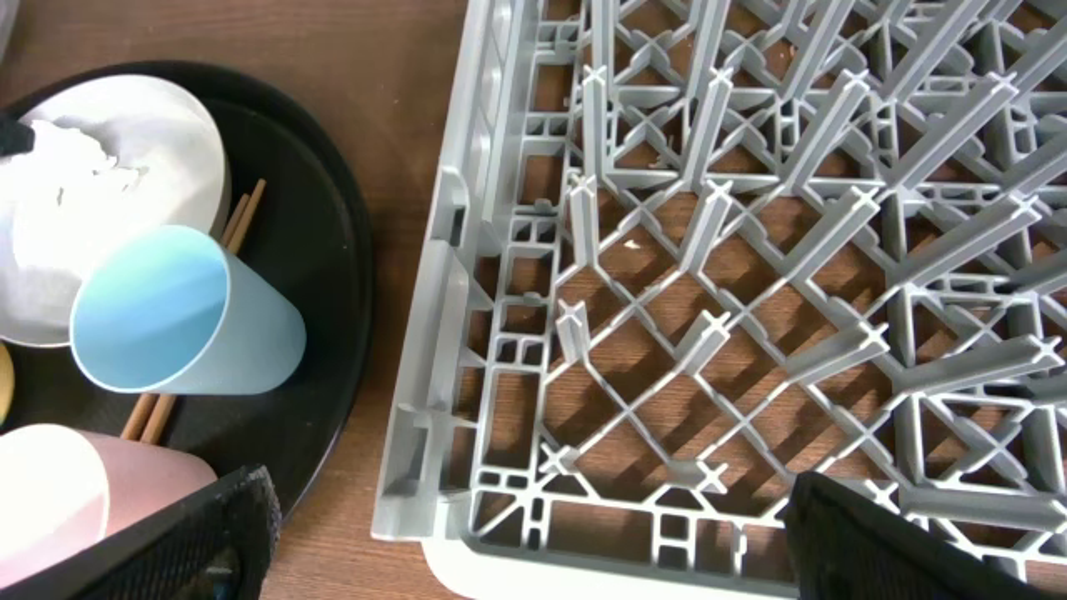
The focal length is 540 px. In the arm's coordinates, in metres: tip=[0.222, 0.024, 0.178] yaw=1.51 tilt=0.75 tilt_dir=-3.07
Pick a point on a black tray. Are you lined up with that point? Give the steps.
Black tray: at (275, 430)
Spot straight below the gripper: (574, 483)
Error right in the image ≈ -0.166 m
Error up in the image ≈ 0.026 m
Image right, in the arm's axes = (cos(yaw), sin(yaw)) = (cos(1.51), sin(1.51)) = (0.061, 0.998)
Image up, in the arm's axes = (-sin(yaw), cos(yaw)) = (-0.998, 0.061)
Move = error right × image right + error up × image up = -0.166 × (0.061, 0.998) + 0.026 × (-0.998, 0.061) = (-0.036, -0.164) m
Target = tip + move = (0.222, 0.024) + (-0.036, -0.164) = (0.186, -0.140) m
Length of the move = √((-0.036)² + (-0.164)²) = 0.168 m
Lined up (within 0.02 m)? 0.168 ≥ 0.02, so no
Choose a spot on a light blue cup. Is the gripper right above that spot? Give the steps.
Light blue cup: at (187, 327)
Spot straight below the gripper: (574, 483)
Error right in the image ≈ -0.202 m
Error up in the image ≈ 0.076 m
Image right, in the arm's axes = (cos(yaw), sin(yaw)) = (cos(1.51), sin(1.51)) = (0.061, 0.998)
Image up, in the arm's axes = (-sin(yaw), cos(yaw)) = (-0.998, 0.061)
Move = error right × image right + error up × image up = -0.202 × (0.061, 0.998) + 0.076 × (-0.998, 0.061) = (-0.088, -0.197) m
Target = tip + move = (0.222, 0.024) + (-0.088, -0.197) = (0.134, -0.173) m
Length of the move = √((-0.088)² + (-0.197)²) = 0.216 m
Lined up (within 0.02 m)? 0.216 ≥ 0.02, so no
